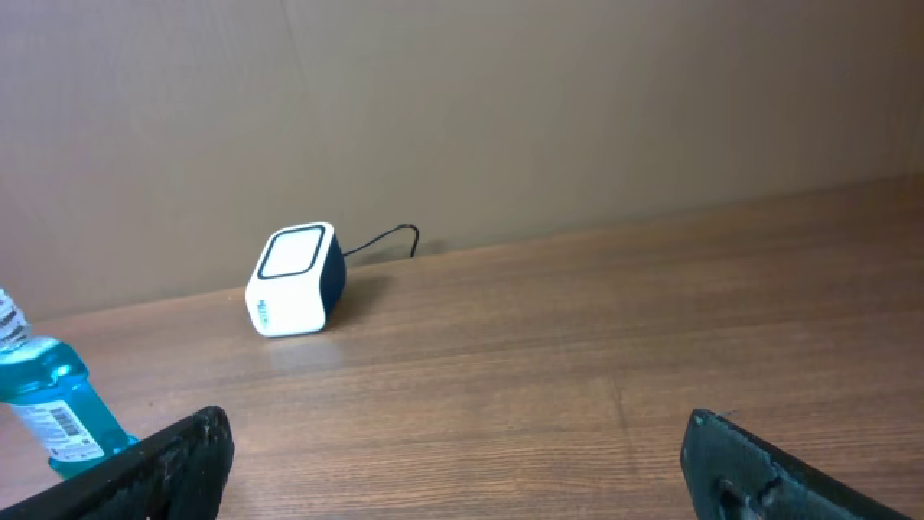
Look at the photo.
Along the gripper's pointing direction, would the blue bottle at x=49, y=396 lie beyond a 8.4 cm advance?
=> yes
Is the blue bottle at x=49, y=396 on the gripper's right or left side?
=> left
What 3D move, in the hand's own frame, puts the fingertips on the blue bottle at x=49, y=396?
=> 27.6 cm left, 14.3 cm down and 17.2 cm forward
